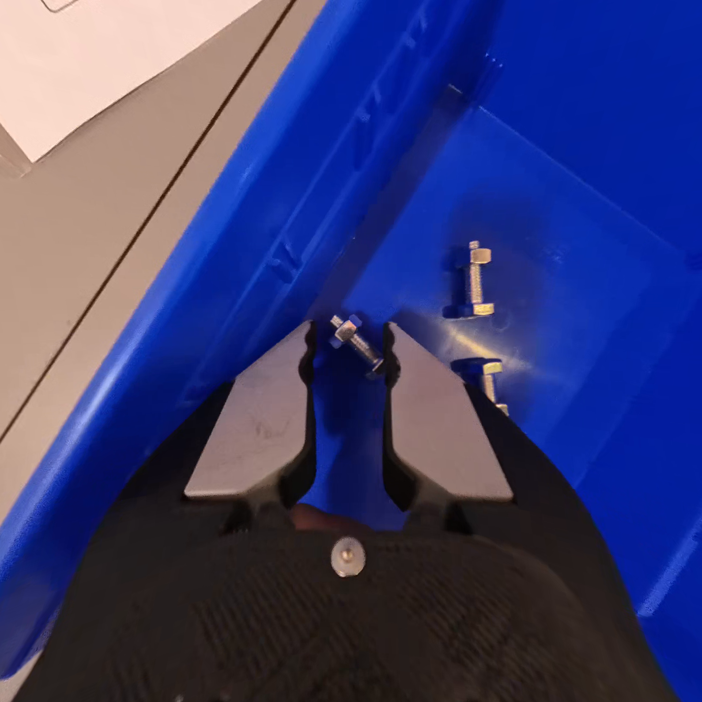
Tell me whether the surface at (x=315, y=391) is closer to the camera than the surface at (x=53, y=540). nope
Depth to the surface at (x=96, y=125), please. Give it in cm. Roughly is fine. 15
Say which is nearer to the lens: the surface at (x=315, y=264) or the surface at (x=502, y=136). surface at (x=315, y=264)
